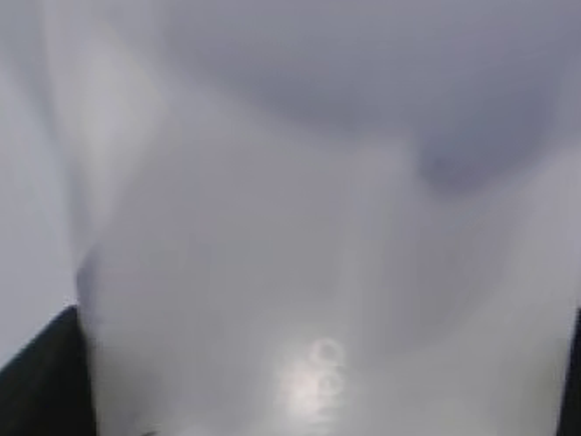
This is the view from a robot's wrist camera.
<question>Find the depth of the spot at pixel (422,168). (Unit: m) Round it.</question>
<answer>0.10 m.</answer>
<question>Report the point-to-point distance between the eraser at pixel (329,125) and the spot at pixel (93,431). (Unit: m) Round it.</question>
<answer>0.05 m.</answer>
<question>What is the depth value of the eraser at pixel (329,125)? (Unit: m) Round it.</question>
<answer>0.10 m.</answer>
<question>I'm wondering how far the spot at pixel (357,84) is from the spot at pixel (562,359). (Unit: m) Round it.</question>
<answer>0.04 m.</answer>
